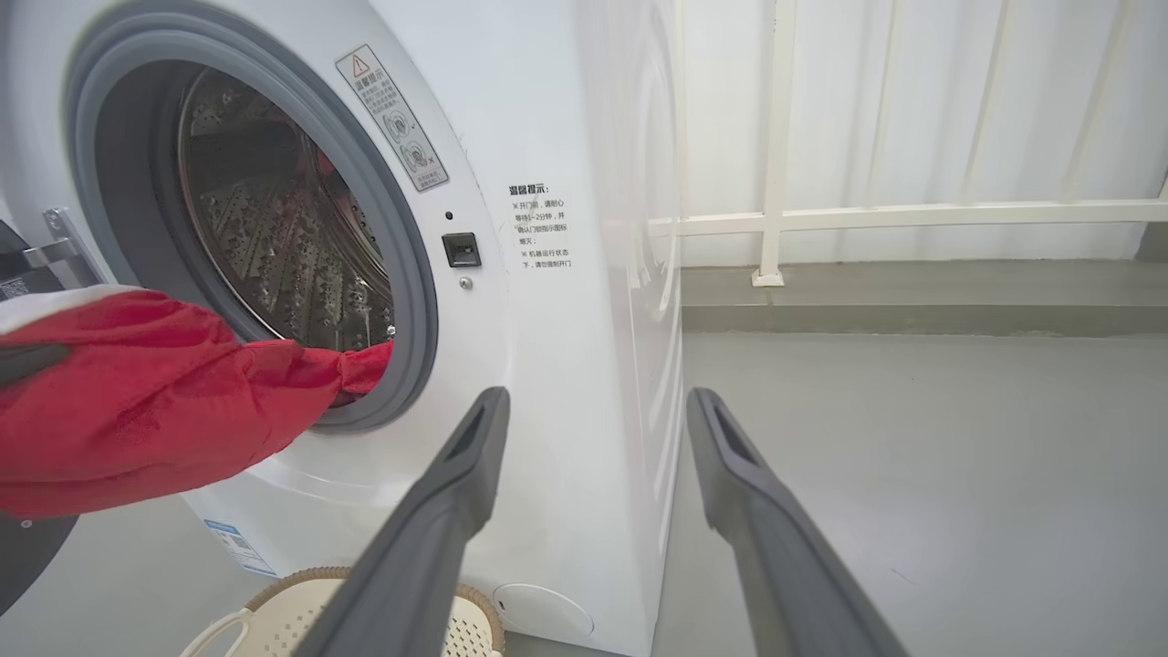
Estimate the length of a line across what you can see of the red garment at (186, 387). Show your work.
True size ≈ 12.2 cm
Opposite edges: (166, 296), (208, 482)
Size in the image = √((208 − 166)² + (482 − 296)²) = 191 px
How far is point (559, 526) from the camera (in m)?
0.385
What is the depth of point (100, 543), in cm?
77.7
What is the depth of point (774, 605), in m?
0.062
